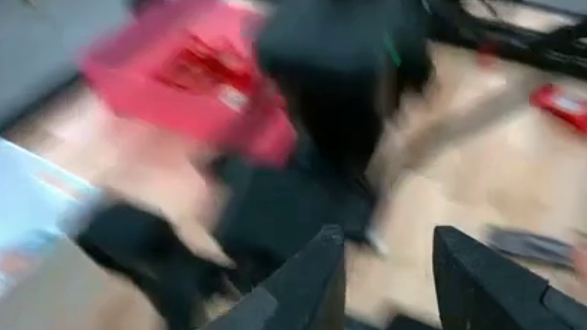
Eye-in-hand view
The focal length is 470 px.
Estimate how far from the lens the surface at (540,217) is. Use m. 0.445 meters, roughly.
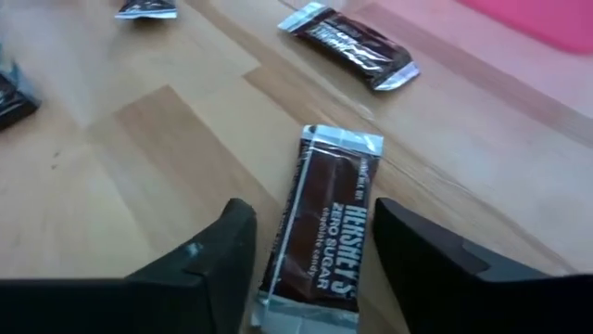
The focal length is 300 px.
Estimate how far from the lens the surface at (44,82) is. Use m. 0.136 meters, roughly.
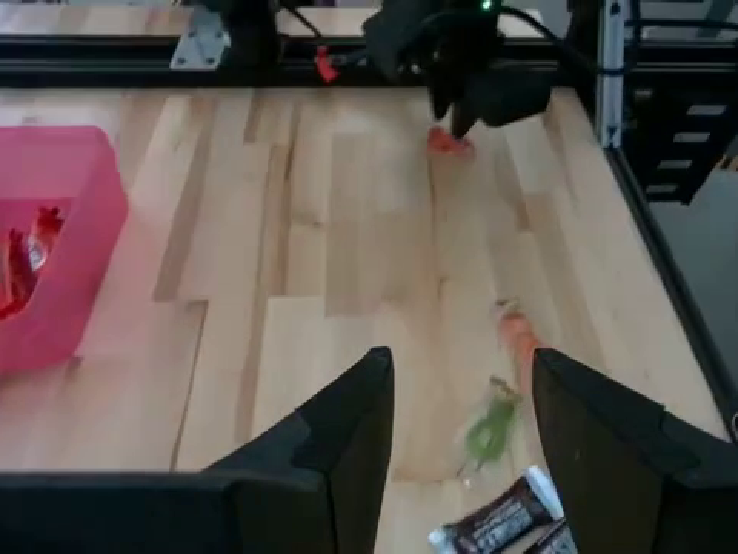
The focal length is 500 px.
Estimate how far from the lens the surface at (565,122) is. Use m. 0.517 meters, roughly.
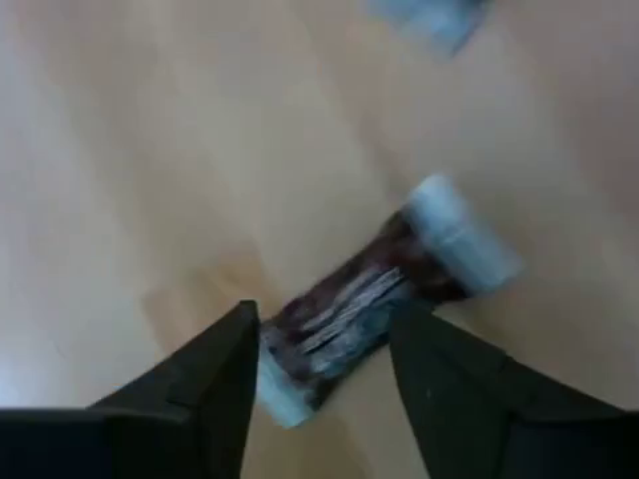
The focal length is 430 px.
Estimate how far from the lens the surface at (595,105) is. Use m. 0.121 meters, roughly.
